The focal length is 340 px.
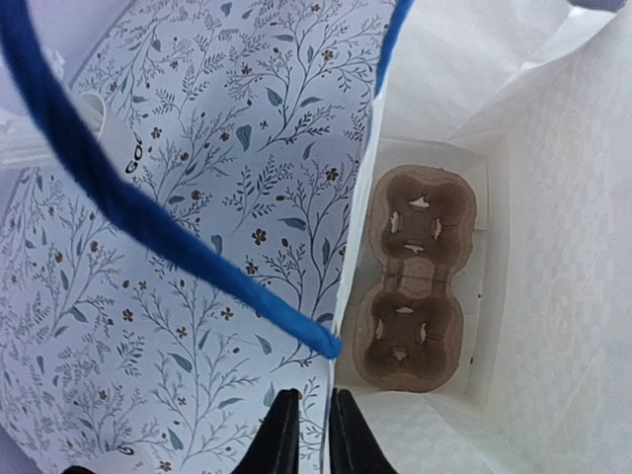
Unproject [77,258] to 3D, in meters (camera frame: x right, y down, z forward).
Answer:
(-0.322, 0.036, 0.383)

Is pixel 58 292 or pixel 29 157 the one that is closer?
pixel 29 157

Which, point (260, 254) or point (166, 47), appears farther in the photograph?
point (166, 47)

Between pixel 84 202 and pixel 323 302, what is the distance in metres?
0.350

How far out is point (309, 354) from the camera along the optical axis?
13.52 inches

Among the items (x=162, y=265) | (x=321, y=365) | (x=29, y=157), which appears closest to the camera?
(x=29, y=157)

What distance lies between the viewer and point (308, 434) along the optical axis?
33.1cm

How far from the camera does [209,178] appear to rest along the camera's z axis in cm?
37.8

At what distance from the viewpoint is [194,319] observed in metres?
0.359

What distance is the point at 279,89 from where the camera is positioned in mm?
386

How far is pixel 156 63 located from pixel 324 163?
295 millimetres

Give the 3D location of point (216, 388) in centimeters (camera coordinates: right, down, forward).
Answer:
(-11.0, 17.9, 34.6)

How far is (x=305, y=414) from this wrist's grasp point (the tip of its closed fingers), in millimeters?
283

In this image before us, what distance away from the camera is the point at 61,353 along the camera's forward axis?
36.9cm

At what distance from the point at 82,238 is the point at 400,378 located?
1.401 feet

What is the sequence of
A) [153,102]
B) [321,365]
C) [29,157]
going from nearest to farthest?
[29,157] → [321,365] → [153,102]

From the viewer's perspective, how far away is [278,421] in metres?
0.073

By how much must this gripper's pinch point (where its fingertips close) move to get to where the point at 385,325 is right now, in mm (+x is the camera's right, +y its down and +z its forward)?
(75, 44, 240)

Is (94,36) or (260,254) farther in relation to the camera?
(94,36)

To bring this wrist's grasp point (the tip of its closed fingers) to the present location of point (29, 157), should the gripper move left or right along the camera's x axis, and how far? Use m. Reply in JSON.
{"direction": "left", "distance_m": 0.231}

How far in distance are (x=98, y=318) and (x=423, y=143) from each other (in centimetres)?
45.3

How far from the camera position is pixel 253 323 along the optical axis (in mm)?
353

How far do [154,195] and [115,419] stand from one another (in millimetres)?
307

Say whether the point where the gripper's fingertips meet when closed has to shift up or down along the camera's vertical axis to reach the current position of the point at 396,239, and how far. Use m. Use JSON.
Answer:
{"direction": "up", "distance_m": 0.044}

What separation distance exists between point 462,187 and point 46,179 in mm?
568

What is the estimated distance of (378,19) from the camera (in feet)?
1.278

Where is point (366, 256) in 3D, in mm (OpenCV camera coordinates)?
(53, 24, 327)
